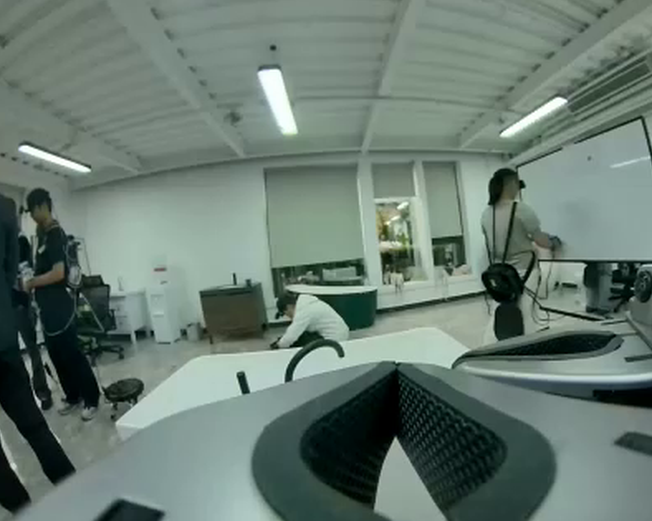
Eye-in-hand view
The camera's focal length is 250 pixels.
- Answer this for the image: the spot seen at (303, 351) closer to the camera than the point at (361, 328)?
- yes
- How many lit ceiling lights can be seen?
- Three lights
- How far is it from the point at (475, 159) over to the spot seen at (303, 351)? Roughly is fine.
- 4.5 meters
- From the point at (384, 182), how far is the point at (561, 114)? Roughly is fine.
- 3.0 meters
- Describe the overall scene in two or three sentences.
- This is a bright white room with a beamed ceiling, seen through a wide-angle lens with grey and black equipment in the foreground. One person stands facing a large board on the right, another is bent down near the middle, and others stand on the left. Windows with shades line the far wall, with some furniture in front of them.
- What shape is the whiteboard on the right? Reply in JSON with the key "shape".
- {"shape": "rectangular"}
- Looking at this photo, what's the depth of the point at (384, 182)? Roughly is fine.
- 3.9 meters
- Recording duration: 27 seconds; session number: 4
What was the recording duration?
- 27 seconds
